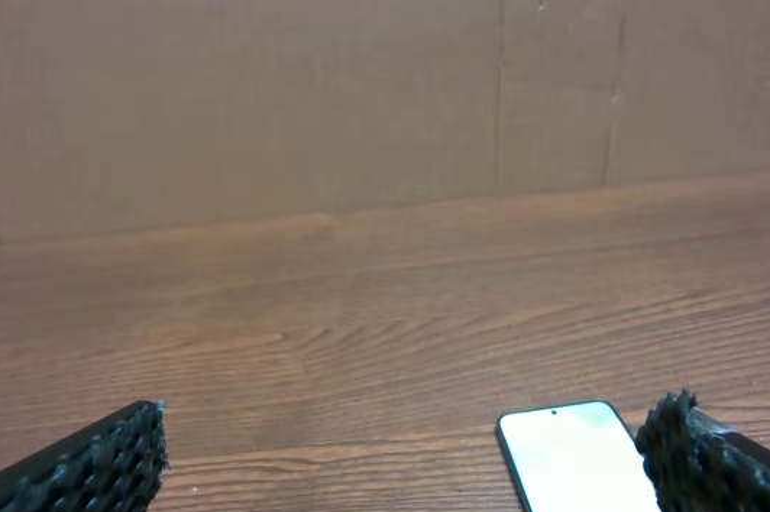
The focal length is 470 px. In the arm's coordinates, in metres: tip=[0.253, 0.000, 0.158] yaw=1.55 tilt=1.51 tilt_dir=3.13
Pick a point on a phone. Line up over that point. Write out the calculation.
Phone: at (573, 457)
Where the gripper would land: below the image
Offset right in the image ≈ 0.096 m
Offset up in the image ≈ 0.113 m
Image right, in the arm's axes = (cos(yaw), sin(yaw)) = (cos(1.55), sin(1.55)) = (0.021, 1.000)
Image up, in the arm's axes = (-sin(yaw), cos(yaw)) = (-1.000, 0.021)
Move = offset right · image right + offset up · image up = 0.096 · (0.021, 1.000) + 0.113 · (-1.000, 0.021) = (-0.111, 0.098) m
Goal = tip + move = (0.253, 0.000) + (-0.111, 0.098) = (0.142, 0.098) m
Length of the move = √((-0.111)² + 0.098²) = 0.148 m
Lined up before moving (within 0.02 m)? 0.148 ≥ 0.02, so no
